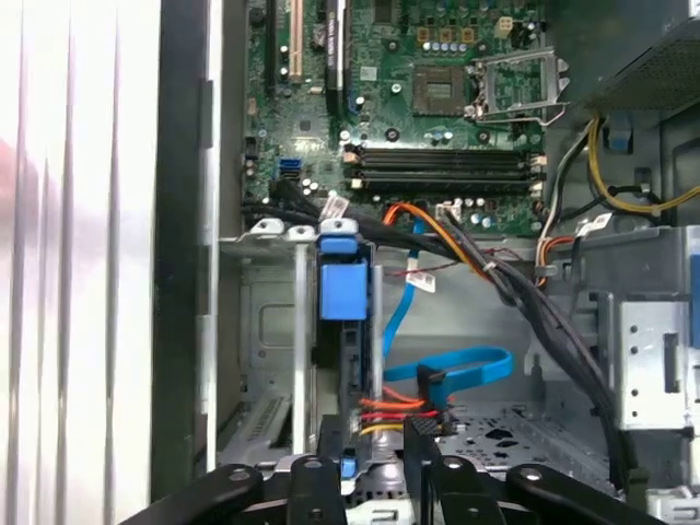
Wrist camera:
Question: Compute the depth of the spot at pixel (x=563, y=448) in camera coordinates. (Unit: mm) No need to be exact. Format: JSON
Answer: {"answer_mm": 269}

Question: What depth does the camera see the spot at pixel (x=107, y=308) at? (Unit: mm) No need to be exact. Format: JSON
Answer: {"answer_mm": 362}

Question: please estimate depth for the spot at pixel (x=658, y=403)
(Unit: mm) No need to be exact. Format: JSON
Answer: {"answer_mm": 206}

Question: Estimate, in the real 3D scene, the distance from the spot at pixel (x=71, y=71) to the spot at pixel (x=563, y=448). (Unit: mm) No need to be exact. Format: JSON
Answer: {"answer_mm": 479}

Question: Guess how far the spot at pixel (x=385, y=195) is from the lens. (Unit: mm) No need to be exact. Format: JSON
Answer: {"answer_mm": 349}

